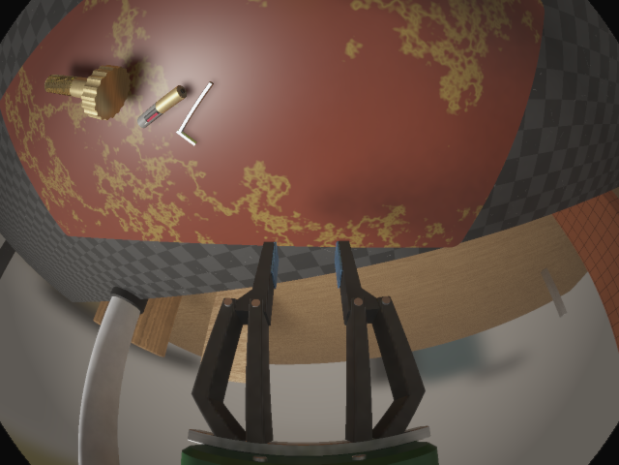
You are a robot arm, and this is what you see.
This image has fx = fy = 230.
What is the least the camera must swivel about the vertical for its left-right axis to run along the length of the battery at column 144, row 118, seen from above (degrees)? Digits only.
19
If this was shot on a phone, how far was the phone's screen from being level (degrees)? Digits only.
47
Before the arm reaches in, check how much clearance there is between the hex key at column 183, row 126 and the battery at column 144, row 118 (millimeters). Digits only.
7
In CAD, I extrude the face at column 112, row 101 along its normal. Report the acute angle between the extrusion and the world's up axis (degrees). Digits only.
90
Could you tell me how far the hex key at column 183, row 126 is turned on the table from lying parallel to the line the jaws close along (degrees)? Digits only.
44
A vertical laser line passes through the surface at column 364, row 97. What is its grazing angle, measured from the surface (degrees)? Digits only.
90
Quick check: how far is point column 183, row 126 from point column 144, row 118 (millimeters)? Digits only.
31
